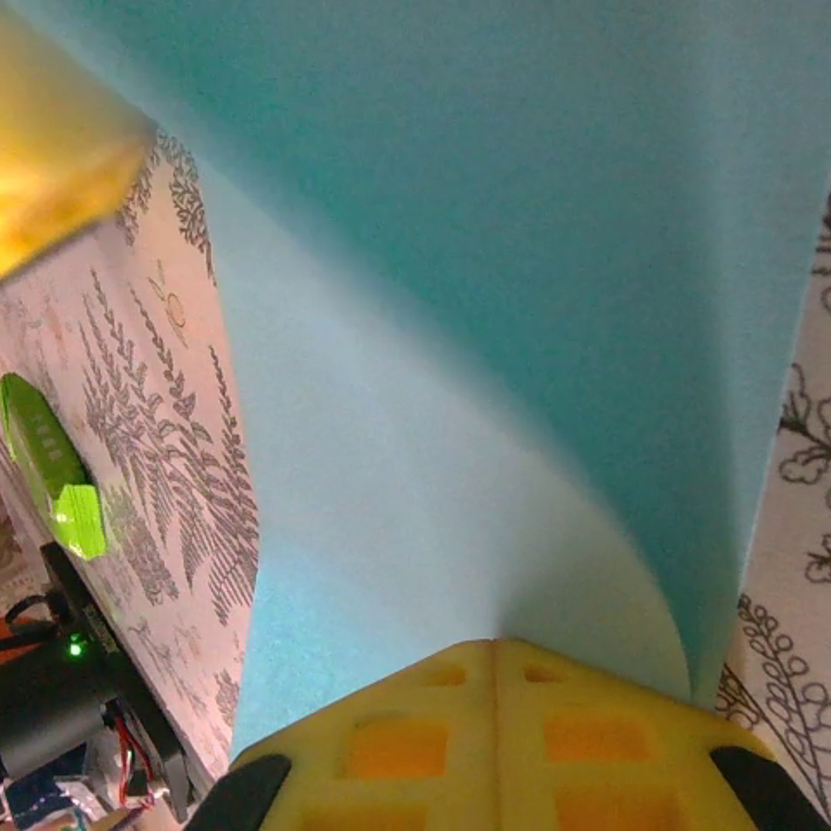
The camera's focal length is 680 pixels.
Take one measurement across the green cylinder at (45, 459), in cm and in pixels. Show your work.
Actual span ≈ 9.2 cm
Edge pixels: (2, 376), (96, 556)
Span in the image = √((96 - 2)² + (556 - 376)²) = 203 px
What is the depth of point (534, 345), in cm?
7.1
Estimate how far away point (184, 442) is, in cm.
16.8
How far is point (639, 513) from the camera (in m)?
0.068
